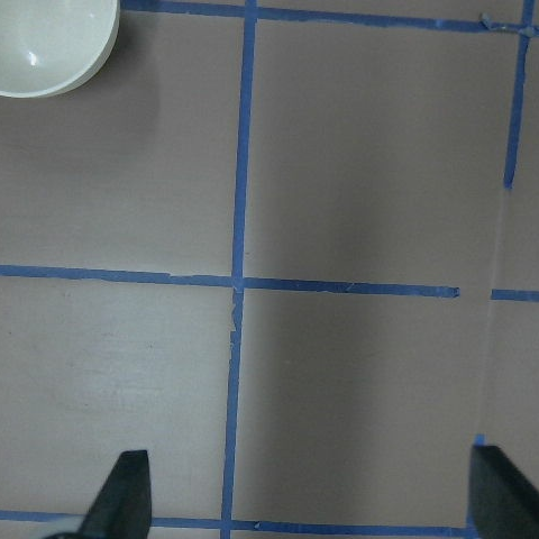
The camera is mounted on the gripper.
Question: tcp to the bowl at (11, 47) along the approach axis, how far
In centimetres, please. No need to be exact.
Answer: 31 cm from the fingertips.

Question: Q: in the tool frame, how should the end effector translate to align with the bowl (centimetres)? No need to be exact.
Answer: 23 cm left and 22 cm up, roughly.

